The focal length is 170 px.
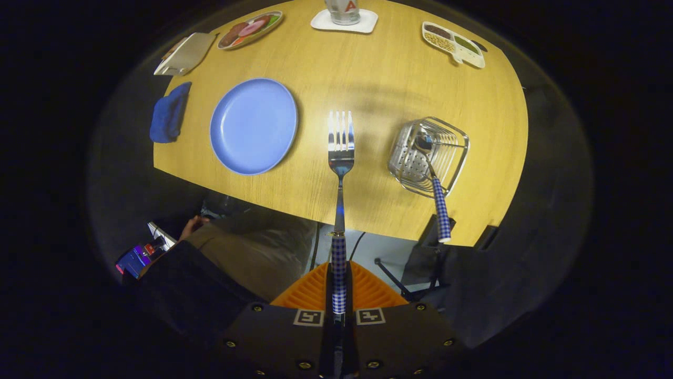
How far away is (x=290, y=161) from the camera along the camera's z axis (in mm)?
298

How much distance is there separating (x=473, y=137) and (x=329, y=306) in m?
0.366

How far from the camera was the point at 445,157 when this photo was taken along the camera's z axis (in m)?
0.256

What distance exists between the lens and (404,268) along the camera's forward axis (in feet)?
4.906

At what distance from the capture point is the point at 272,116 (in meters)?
0.263

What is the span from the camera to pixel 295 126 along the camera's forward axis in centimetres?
24.8

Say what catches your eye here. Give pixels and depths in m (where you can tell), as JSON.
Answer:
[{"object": "wire cutlery holder", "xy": [427, 155]}, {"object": "white coaster", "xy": [368, 22]}, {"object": "empty blue plate", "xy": [253, 125], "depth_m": 0.272}, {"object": "matching checked-handled spoon", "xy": [436, 195], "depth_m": 0.184}, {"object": "glass", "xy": [343, 10]}, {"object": "blue-checked handle", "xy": [338, 254], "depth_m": 0.130}]

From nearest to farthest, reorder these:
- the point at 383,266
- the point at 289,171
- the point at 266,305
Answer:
the point at 266,305
the point at 289,171
the point at 383,266

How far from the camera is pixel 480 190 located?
0.266m

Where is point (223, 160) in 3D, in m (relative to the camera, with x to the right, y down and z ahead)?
(-0.240, -0.074, 0.279)

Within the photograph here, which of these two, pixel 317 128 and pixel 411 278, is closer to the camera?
pixel 317 128

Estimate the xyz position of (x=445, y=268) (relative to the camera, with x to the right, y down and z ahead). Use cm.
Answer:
(91.6, 76.2, 113.1)

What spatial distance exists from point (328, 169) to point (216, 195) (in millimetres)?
778

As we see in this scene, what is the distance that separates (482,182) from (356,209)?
0.280 meters

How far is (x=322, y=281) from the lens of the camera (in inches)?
4.23

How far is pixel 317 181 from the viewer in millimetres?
306

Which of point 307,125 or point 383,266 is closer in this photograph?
point 307,125

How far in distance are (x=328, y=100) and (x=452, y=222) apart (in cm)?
35.7
